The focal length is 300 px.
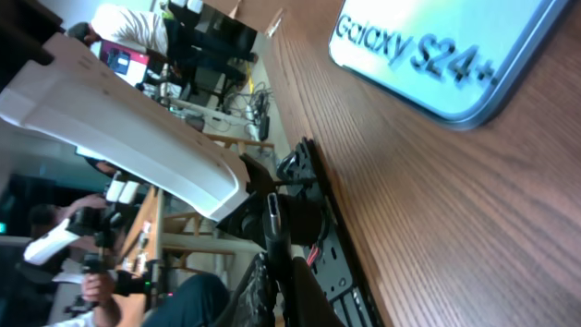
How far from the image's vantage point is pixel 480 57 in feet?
0.92

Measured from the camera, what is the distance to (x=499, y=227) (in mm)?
247

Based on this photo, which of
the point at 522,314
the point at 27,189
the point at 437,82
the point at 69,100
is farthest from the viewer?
the point at 27,189

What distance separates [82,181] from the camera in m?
3.43

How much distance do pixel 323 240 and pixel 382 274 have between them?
3.25 inches

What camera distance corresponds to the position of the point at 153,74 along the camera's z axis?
7.798ft

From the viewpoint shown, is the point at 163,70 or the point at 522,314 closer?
the point at 522,314

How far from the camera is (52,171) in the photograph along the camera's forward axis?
3301 mm

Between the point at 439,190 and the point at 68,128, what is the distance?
0.32 meters

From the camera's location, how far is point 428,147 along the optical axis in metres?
0.32

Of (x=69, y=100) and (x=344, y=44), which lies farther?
(x=344, y=44)

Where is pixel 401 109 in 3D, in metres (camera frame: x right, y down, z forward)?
(0.132, -0.064, 0.357)

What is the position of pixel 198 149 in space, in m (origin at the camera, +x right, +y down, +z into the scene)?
(-0.083, -0.013, 0.268)

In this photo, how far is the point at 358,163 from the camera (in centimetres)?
39.7

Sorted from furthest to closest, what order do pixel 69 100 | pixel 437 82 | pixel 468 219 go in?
pixel 437 82 → pixel 468 219 → pixel 69 100

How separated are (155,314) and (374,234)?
986mm

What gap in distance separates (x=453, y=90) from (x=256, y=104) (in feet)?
7.66

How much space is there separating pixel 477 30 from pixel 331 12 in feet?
0.99

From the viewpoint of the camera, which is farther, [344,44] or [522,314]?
[344,44]

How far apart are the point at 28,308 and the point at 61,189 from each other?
120.8 cm

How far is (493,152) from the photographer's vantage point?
262 millimetres

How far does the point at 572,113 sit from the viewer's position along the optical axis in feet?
0.73

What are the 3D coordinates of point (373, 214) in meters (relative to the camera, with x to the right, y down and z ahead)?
(0.099, 0.061, 0.358)
